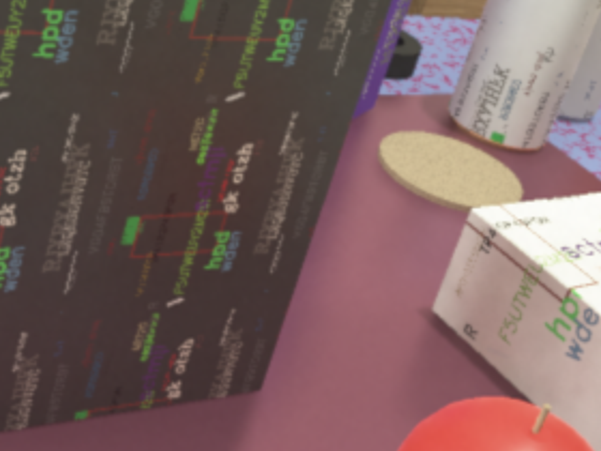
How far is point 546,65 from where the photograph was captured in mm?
772

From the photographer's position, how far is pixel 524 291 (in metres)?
0.564

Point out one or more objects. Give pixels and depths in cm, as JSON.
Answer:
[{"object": "box", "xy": [80, 108], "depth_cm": 39.4}, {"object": "can", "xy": [529, 41], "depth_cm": 76.5}, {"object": "coaster", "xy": [447, 170], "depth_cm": 74.2}]

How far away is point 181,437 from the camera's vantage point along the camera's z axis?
0.481 meters

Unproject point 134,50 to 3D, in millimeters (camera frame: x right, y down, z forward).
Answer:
(-51, -54, 393)

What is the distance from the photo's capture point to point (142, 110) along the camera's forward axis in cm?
40.8

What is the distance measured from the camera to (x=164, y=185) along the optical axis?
43.0cm

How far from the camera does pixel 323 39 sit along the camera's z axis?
43.1 cm

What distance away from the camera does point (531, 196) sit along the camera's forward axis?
0.754 m

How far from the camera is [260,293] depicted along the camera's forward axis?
0.486 m
